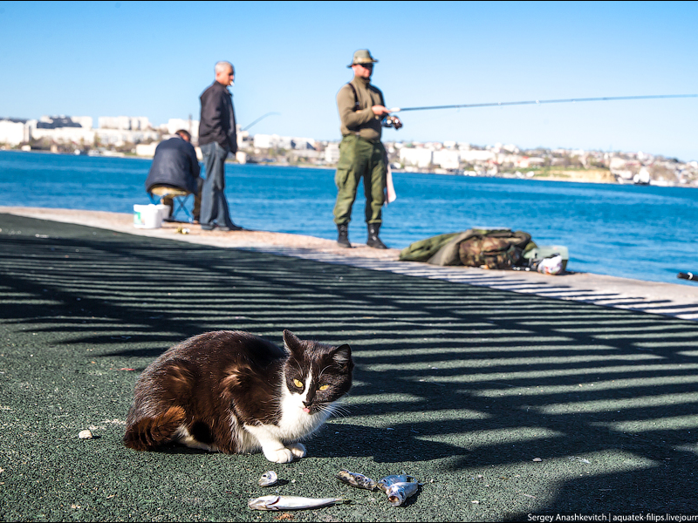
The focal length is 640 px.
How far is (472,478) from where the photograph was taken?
2010mm

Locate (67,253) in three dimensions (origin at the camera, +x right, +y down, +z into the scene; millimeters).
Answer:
(-3014, -89, 6892)

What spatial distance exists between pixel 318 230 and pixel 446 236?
14.1 m

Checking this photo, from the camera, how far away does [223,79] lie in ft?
31.4

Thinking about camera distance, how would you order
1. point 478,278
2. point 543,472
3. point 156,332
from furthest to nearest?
point 478,278 → point 156,332 → point 543,472

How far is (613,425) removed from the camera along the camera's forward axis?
107 inches

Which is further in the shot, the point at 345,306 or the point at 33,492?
the point at 345,306

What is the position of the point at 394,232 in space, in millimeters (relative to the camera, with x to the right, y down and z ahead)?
(1709, -1090, 23720)

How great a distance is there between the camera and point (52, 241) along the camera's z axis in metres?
7.83

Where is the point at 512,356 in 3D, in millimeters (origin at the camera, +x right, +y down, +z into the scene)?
(967, 559, 3747)

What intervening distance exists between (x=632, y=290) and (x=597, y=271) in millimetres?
9098

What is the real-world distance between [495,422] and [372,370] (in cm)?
79

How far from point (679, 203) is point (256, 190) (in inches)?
1954

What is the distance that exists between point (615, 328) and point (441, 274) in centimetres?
279

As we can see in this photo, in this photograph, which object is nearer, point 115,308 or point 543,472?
point 543,472

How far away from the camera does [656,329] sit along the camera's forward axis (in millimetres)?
4916

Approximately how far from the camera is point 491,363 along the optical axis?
355 cm

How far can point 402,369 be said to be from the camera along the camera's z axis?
3302 mm

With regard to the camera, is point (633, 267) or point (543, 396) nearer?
point (543, 396)

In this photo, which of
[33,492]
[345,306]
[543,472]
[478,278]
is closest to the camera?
[33,492]

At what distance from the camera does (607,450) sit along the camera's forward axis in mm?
2396

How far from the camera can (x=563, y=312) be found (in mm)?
5312

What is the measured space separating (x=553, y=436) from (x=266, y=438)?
3.95 ft
